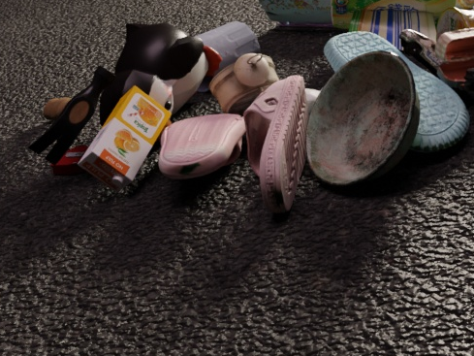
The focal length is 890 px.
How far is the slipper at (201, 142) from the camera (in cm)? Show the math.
Edges: (159, 151), (242, 139)
Actual span parallel to the image plane ≈ 10.0 cm
Apparent span = √((242 − 159)² + (151 − 139)²) = 84 px
Distance = focal length × actual span ÷ apparent span = 890 × 10.0 ÷ 84 = 106.0 cm
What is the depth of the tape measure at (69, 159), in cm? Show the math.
Edges: (54, 174), (87, 145)
Actual span parallel to the image plane ≈ 5.7 cm
Apparent span = √((87 − 54)² + (174 − 145)²) = 44 px
Distance = focal length × actual span ÷ apparent span = 890 × 5.7 ÷ 44 = 115.3 cm
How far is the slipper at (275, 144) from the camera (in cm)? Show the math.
Edges: (275, 82), (275, 213)
Actual span parallel to the image plane ≈ 14.8 cm
Apparent span = 213 − 82 = 131 px
Distance = focal length × actual span ÷ apparent span = 890 × 14.8 ÷ 131 = 100.5 cm
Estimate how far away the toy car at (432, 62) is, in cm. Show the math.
Edges: (400, 33), (464, 82)
Actual span parallel to the image plane ≈ 10.2 cm
Apparent span = √((464 − 400)² + (82 − 33)²) = 81 px
Distance = focal length × actual span ÷ apparent span = 890 × 10.2 ÷ 81 = 112.1 cm
